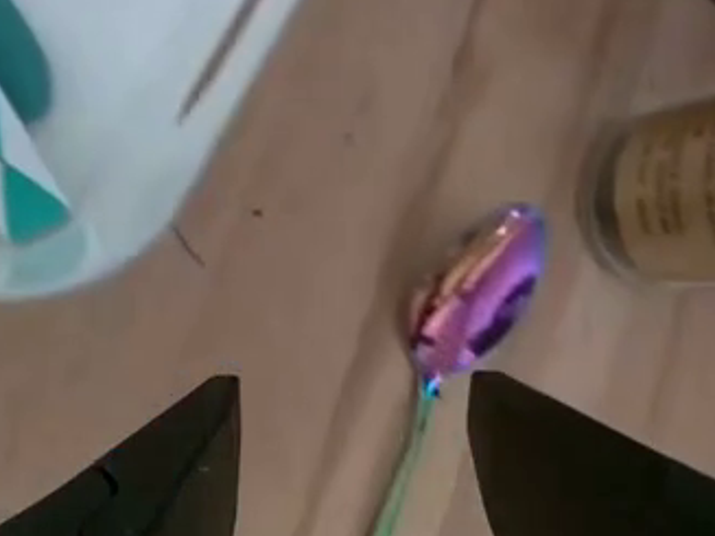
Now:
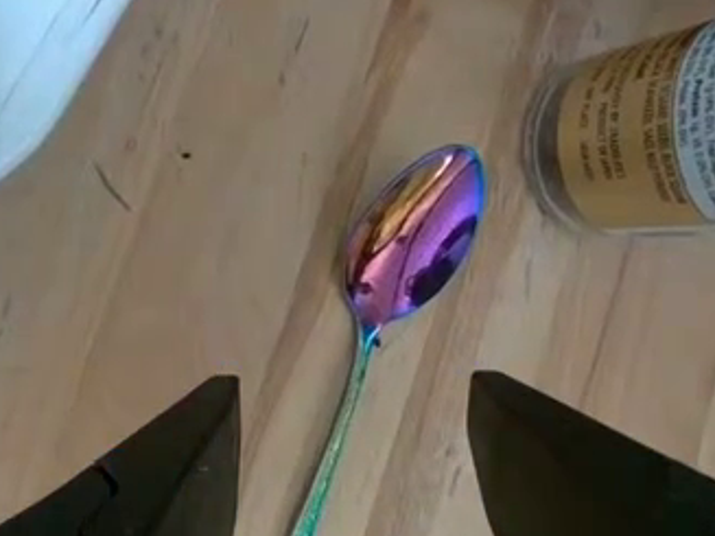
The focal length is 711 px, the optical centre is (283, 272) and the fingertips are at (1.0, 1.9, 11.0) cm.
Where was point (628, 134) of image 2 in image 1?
[688, 192]
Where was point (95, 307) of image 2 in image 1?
[170, 359]
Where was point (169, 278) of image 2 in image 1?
[239, 332]
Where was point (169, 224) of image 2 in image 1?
[240, 279]
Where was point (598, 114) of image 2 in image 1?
[656, 171]
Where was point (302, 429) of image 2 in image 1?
[365, 483]
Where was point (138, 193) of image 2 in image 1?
[212, 250]
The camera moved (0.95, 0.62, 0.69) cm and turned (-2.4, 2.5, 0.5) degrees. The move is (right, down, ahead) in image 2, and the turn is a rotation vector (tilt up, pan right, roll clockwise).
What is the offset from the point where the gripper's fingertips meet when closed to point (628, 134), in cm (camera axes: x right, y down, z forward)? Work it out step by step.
Match in image 1: (688, 192)
Lens distortion: small
With the camera's turn undone = (688, 192) rotated by (2.4, -2.5, -0.5) degrees = (649, 161)
Parallax in y = 161 - 134 = 27 px
Pixels from centre = 161 - 272 = -111 px
Depth = (focal length · move down - pixels from centre · move ahead) / parallax = (711 · 0.62 - (-111) · 0.69) / 27 = (440.82 - (-76.59)) / 27 = 517.41 / 27 = 19.2 cm
Right of the camera = (x - centre x) · depth / focal length = (628 - 283) · 19.2 / 711 = 9.3 cm
Down from the camera = (y - centre y) · depth / focal length = (134 - 272) · 19.2 / 711 = -3.7 cm
From the fingertips = (right, down, depth) - fingertips = (9.3, -3.7, 19.2) - (1.0, 1.9, 11.0) = (8.3, -5.6, 8.2) cm
Would the fingertips close on that exact spot? no
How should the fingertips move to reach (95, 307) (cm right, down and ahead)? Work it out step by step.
Match in image 1: (170, 359)
Lens distortion: small
With the camera's turn undone = (170, 359) rotated by (2.4, -2.5, -0.5) degrees = (139, 331)
Parallax in x = 139 - 95 = 44 px
Pixels from centre = 139 - 283 = -144 px
Depth = (focal length · move right - pixels from centre · move ahead) / parallax = (711 · 0.95 - (-144) · 0.69) / 44 = (675.45 - (-99.36)) / 44 = 774.81 / 44 = 17.6 cm
Right of the camera = (x - centre x) · depth / focal length = (95 - 283) · 17.6 / 711 = -4.7 cm
Down from the camera = (y - centre y) · depth / focal length = (307 - 272) · 17.6 / 711 = 0.9 cm
From the fingertips = (right, down, depth) - fingertips = (-4.7, 0.9, 17.6) - (1.0, 1.9, 11.0) = (-5.7, -1.0, 6.6) cm
Would the fingertips close on that exact spot? no
